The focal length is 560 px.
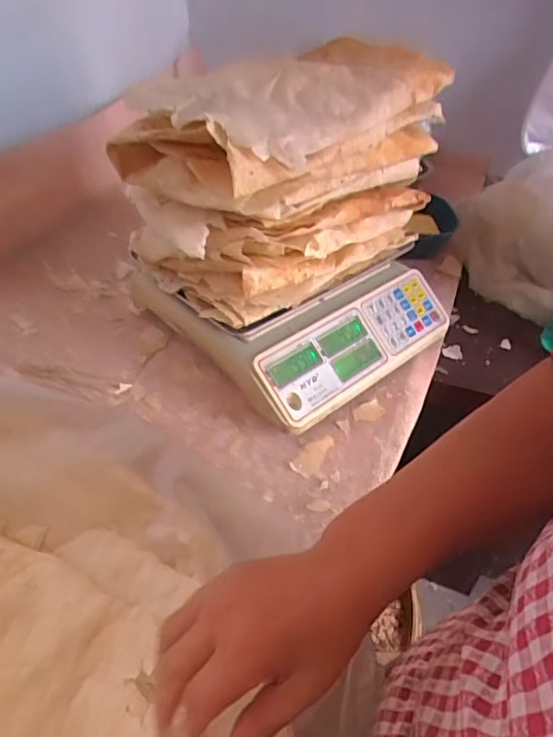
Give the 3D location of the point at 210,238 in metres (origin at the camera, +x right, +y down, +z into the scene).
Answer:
(-0.072, -0.142, 0.605)

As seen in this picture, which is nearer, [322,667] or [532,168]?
[322,667]

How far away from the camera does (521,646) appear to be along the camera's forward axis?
0.770 feet

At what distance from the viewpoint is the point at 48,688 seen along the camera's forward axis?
0.378 meters

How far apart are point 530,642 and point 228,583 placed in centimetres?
15.6

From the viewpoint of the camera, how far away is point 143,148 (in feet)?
1.894

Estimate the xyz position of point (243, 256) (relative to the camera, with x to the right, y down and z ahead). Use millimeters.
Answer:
(-36, -121, 597)

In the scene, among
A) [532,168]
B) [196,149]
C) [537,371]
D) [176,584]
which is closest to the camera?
[537,371]

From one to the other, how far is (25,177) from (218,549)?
78.3 centimetres

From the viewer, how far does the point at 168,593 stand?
408 millimetres

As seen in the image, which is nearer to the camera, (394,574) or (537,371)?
(394,574)

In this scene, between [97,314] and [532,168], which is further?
[532,168]

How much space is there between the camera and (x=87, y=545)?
17.88 inches

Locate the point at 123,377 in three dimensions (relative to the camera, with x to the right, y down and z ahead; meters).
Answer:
(-0.199, 0.012, 0.723)

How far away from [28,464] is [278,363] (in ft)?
0.940

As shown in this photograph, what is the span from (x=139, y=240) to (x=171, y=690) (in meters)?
0.536

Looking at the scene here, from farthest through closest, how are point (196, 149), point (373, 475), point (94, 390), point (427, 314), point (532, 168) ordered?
point (532, 168), point (427, 314), point (94, 390), point (373, 475), point (196, 149)

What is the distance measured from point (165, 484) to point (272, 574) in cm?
19.9

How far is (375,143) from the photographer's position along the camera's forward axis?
595mm

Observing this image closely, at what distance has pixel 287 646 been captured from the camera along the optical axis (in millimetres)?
285

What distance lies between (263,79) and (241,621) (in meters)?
0.545

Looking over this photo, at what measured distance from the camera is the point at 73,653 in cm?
38.6

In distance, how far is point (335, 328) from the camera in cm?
70.3
